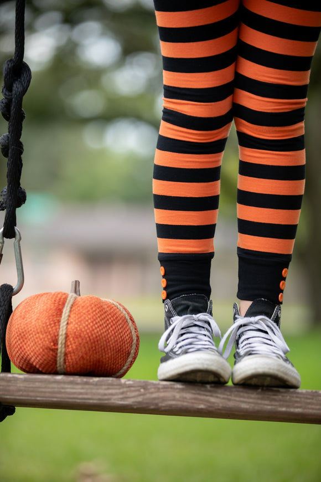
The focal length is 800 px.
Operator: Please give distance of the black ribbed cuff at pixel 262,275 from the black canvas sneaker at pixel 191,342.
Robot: 13.4cm.
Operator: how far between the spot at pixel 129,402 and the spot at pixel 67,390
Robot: 7.3cm.
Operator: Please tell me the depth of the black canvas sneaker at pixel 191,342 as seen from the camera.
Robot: 98.7cm.
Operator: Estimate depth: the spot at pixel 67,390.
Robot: 92.0cm.
